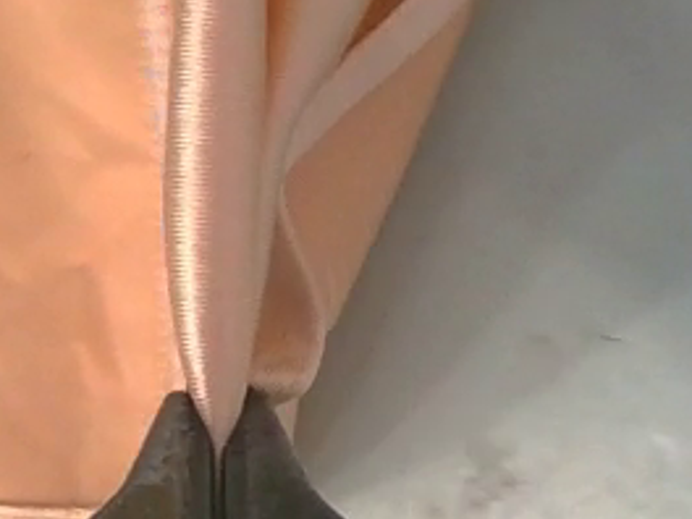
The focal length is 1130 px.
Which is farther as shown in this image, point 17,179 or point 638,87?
point 17,179

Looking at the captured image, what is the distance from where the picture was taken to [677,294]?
0.16 m

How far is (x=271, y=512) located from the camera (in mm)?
101

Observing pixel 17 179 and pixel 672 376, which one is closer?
pixel 672 376

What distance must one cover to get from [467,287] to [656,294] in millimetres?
29

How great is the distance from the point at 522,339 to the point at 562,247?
0.051 ft

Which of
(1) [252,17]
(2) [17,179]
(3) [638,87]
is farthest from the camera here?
(2) [17,179]

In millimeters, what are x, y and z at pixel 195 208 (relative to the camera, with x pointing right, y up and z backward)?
(-18, 6, -130)

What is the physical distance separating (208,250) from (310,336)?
24 mm

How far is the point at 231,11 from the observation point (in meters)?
0.13

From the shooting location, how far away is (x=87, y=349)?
0.707ft

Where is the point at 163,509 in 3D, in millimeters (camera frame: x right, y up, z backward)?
(-17, -23, -101)

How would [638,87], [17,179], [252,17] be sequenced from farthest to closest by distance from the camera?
[17,179] → [638,87] → [252,17]

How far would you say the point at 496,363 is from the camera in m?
0.17

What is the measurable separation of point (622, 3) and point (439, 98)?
0.03 meters

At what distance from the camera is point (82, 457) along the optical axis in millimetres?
216

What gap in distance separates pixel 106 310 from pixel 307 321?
79 millimetres

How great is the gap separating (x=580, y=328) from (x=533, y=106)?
0.03 meters

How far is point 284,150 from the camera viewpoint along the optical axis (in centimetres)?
13.8

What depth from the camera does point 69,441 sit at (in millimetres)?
217

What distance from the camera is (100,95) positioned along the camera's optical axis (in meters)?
0.21

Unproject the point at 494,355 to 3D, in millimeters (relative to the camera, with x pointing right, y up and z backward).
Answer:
(22, -15, -175)
